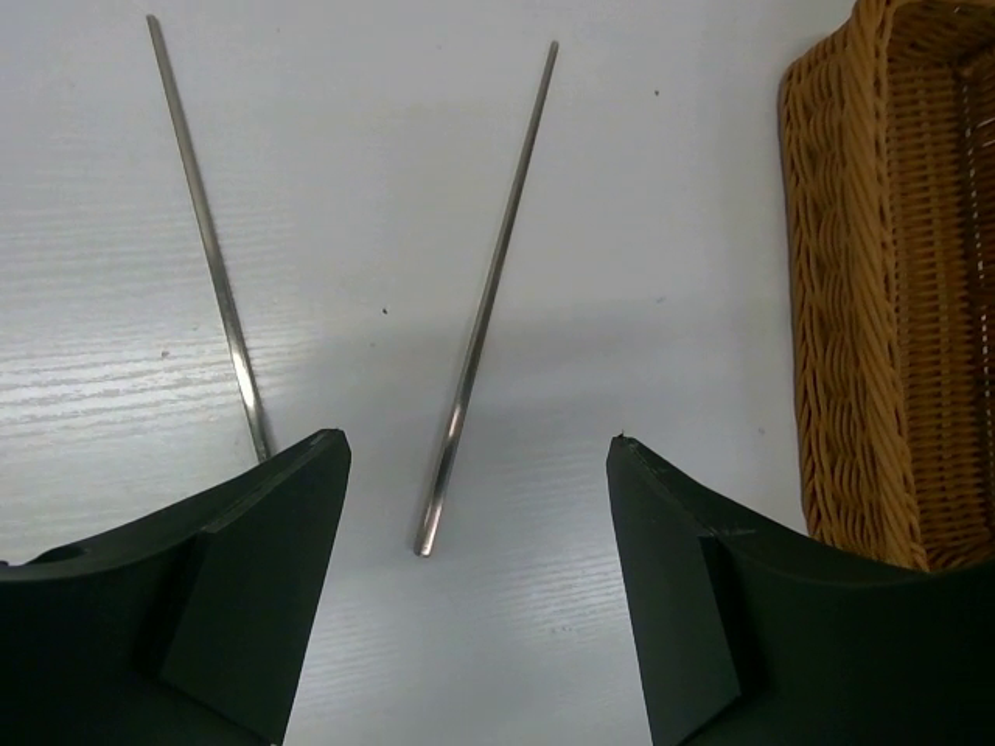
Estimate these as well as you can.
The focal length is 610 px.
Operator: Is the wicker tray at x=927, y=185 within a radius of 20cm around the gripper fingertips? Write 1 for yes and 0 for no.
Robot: 0
